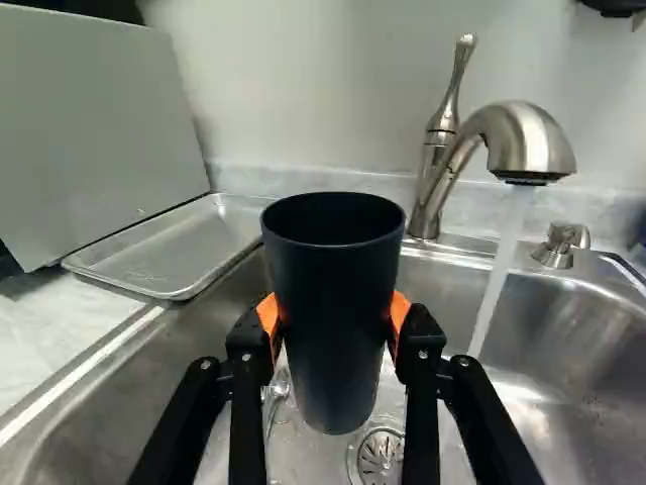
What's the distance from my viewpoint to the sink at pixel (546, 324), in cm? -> 34.8 cm.
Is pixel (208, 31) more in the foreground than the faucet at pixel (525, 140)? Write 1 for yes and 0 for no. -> 0
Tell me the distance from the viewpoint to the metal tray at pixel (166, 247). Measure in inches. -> 16.2 in.
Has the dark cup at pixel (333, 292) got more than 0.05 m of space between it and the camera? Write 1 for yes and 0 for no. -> 1
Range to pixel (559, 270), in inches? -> 13.6 in.
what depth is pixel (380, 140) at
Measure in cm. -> 45.8 cm.
